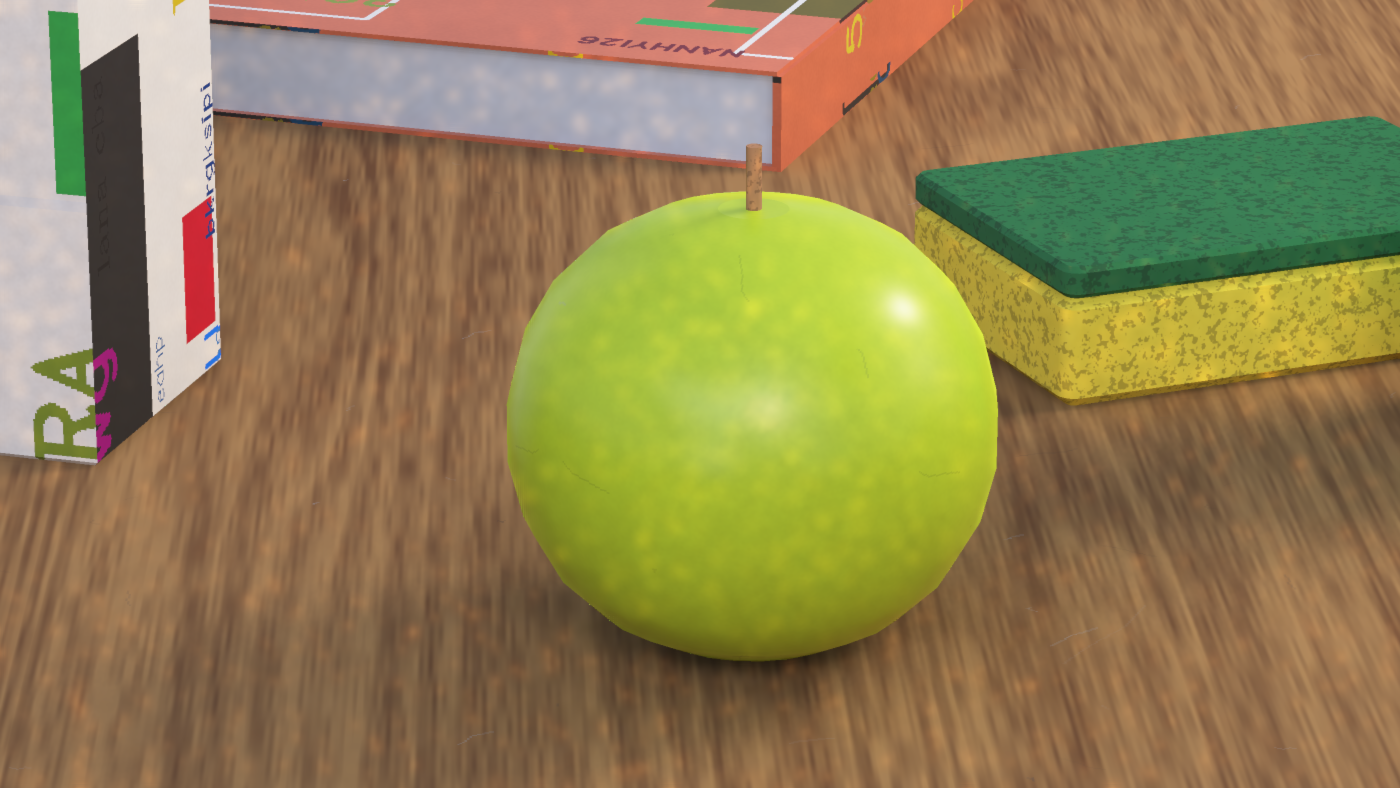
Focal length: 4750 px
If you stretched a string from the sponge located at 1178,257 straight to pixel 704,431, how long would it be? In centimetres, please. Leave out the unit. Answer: 17.6
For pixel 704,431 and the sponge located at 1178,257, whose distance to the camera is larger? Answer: sponge located at 1178,257
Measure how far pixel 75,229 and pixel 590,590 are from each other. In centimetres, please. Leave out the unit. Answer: 13.7
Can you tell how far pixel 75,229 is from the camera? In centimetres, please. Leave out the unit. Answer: 82.2
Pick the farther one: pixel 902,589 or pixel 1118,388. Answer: pixel 1118,388
